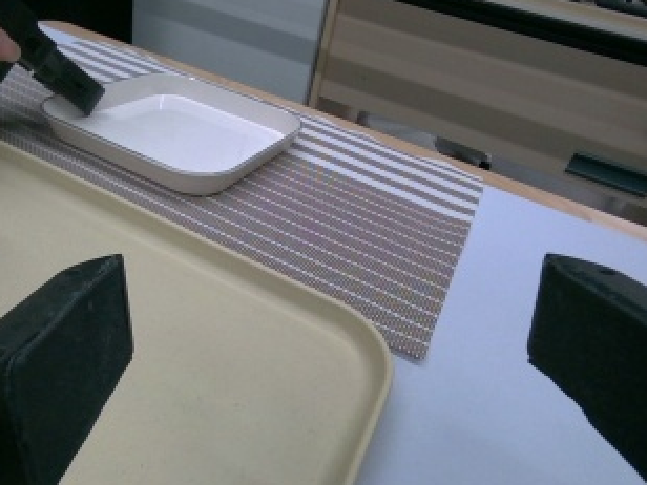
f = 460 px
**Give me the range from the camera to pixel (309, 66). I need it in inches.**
approximately 57.0 in

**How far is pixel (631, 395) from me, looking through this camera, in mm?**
approximately 78 mm

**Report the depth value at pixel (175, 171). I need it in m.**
approximately 0.263 m

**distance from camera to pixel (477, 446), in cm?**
approximately 17.6 cm

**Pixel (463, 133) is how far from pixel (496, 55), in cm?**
approximately 22.6 cm

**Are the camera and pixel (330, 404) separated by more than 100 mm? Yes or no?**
yes

